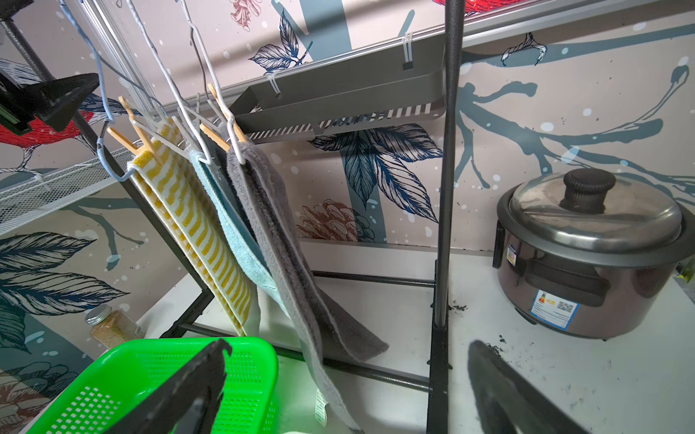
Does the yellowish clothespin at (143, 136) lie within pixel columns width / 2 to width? No
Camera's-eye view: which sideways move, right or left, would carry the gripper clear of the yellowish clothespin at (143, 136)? Right
